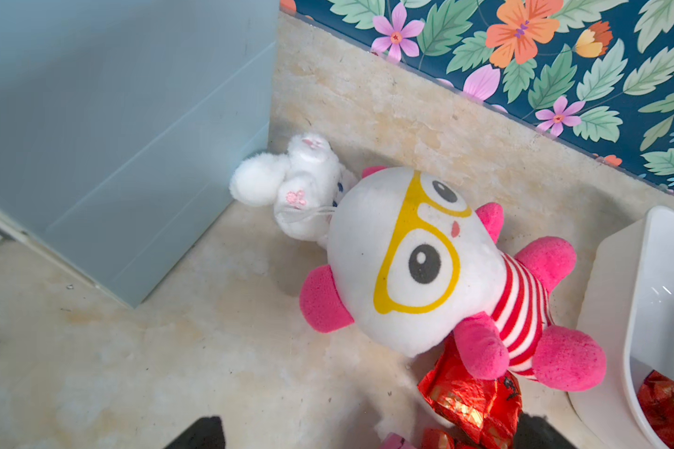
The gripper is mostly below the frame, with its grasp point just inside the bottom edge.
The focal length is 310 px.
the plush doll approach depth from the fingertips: 96 millimetres
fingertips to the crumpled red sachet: 145 millimetres
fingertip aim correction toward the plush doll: 29 millimetres right, 2 millimetres up
